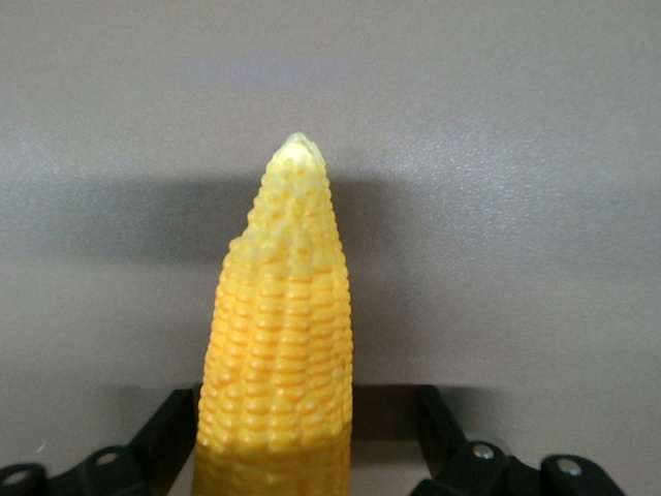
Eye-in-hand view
what depth is pixel <201, 415> at
Answer:
114 mm
How far from the camera would you say pixel <249, 152> is?
Answer:
139 mm
How far are pixel <201, 415> and the corn at <279, 331> from each other?
Answer:
36 mm
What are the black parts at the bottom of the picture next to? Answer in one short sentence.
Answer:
The black parts are next to the ear of corn.
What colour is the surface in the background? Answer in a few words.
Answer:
Plain grey
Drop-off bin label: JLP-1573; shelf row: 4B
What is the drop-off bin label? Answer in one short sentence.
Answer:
The drop-off bin label is JLP-1573.
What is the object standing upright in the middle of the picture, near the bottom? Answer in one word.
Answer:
Corn
farther from camera: the corn at <279, 331> than pixel <484, 357>? True or false?
Answer:
false
